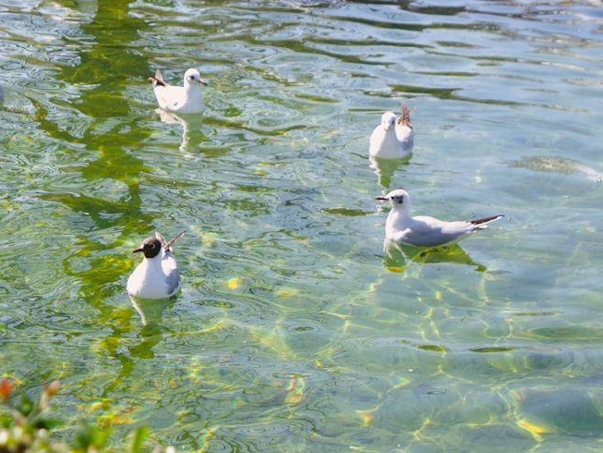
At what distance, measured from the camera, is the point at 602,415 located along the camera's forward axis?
23.3 feet

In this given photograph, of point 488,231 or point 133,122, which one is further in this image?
point 133,122

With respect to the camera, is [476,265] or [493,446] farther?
[476,265]

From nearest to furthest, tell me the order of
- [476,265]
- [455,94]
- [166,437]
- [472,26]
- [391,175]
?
[166,437], [476,265], [391,175], [455,94], [472,26]

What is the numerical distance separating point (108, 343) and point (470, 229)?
369 cm

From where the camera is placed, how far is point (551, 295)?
8.59 meters

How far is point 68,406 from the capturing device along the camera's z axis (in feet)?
22.3

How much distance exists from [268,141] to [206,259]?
9.55ft

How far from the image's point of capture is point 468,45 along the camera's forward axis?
15.6 meters

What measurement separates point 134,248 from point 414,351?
298 cm

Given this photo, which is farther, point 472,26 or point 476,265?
point 472,26

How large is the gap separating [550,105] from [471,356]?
6447 millimetres

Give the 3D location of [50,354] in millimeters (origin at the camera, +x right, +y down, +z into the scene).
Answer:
(-1921, 978, 7375)

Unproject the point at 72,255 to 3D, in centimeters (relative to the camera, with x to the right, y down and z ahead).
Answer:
(-211, 27, 887)

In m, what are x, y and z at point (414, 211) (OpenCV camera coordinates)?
(1.21, -0.16, 10.29)

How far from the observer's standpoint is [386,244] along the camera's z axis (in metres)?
9.53

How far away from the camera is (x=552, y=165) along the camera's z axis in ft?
37.2

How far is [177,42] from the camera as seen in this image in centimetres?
1508

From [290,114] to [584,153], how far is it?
3717 mm

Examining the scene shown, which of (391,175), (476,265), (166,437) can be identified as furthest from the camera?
(391,175)

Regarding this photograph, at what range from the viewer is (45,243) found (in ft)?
29.6

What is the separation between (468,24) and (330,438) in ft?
37.8

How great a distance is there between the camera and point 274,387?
7168 millimetres
